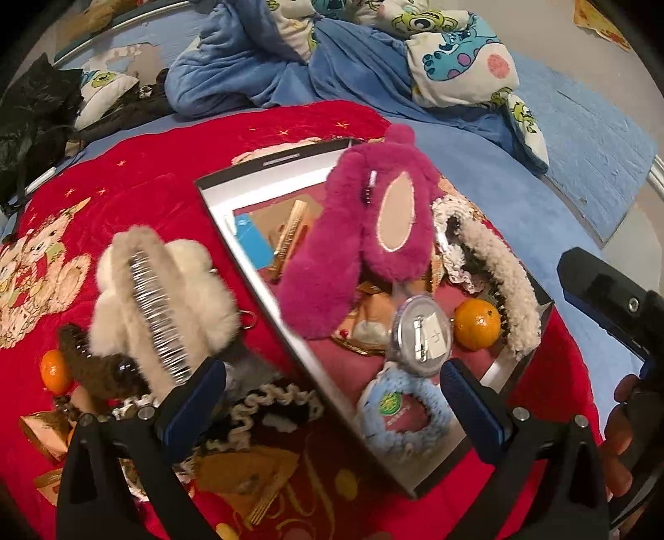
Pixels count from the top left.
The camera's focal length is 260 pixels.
Which is further into the scene, the point at (360, 277) or the point at (437, 445)? point at (360, 277)
which one is more distant the point at (158, 143) or the point at (402, 92) point at (402, 92)
What's the range from the camera to the point at (377, 140)? [millimetres] Number only. 398
From the camera, how far is the point at (453, 167)? [millimetres] Number only. 397
Estimate the camera's range to the point at (381, 235). [millimetres] Number only. 159
how far is it the point at (158, 143) to the point at (402, 92)
[millimetres] Number only. 654
